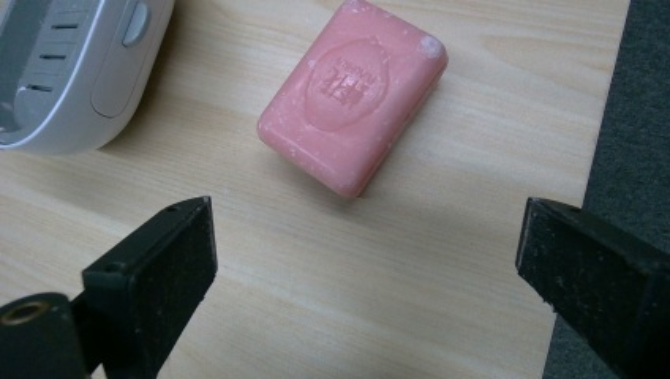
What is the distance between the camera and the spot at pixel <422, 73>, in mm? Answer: 138 millimetres.
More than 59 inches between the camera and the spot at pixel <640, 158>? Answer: No.
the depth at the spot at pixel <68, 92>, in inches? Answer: 5.2 inches.
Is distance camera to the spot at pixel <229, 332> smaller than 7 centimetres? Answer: No.
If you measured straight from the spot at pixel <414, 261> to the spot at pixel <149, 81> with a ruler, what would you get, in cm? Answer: 17.2 centimetres.
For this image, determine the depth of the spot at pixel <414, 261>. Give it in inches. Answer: 6.0 inches.
